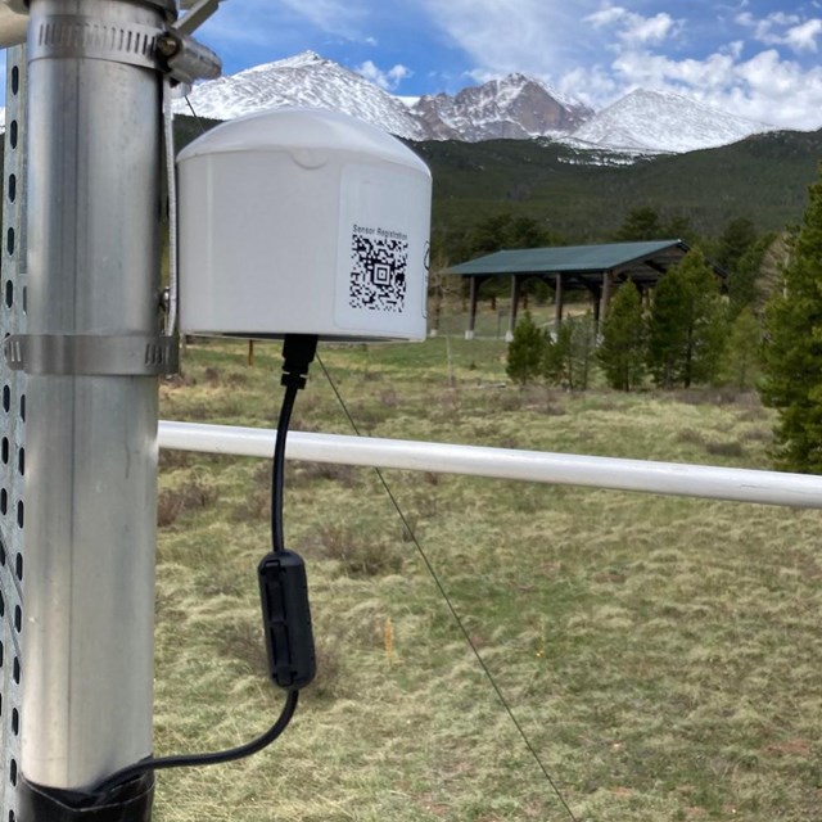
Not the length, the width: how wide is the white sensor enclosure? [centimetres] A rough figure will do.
10

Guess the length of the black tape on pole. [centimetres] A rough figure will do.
6

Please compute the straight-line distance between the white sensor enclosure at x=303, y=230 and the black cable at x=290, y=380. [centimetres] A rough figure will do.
9

